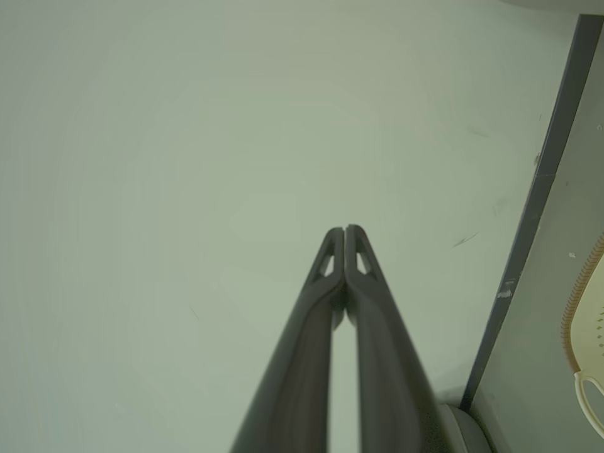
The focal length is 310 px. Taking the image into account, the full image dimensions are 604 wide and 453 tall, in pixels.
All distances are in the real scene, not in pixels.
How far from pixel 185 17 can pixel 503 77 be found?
488 mm

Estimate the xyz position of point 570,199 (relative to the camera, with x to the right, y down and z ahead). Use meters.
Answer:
(0.500, -0.051, 0.536)

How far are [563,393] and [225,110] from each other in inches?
34.10

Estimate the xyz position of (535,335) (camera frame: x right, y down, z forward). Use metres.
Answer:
(0.533, 0.251, 0.666)

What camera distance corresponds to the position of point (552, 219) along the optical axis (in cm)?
58.6

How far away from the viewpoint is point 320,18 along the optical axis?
0.424m

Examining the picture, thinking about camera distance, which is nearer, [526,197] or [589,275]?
[589,275]

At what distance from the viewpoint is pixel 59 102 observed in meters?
0.456

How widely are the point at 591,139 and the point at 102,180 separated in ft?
2.601

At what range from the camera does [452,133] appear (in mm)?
540

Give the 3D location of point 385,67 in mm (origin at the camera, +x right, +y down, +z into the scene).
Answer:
(129, -244, 469)

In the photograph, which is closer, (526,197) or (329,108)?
(329,108)

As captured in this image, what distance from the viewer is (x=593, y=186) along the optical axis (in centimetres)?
48.0

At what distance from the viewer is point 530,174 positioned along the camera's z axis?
598 mm

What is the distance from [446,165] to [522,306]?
422 mm

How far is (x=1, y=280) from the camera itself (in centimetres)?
59.9

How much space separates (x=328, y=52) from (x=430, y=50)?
0.513 feet

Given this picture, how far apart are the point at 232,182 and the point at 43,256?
365mm

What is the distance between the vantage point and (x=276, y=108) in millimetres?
483

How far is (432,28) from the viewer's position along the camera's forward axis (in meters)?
0.436
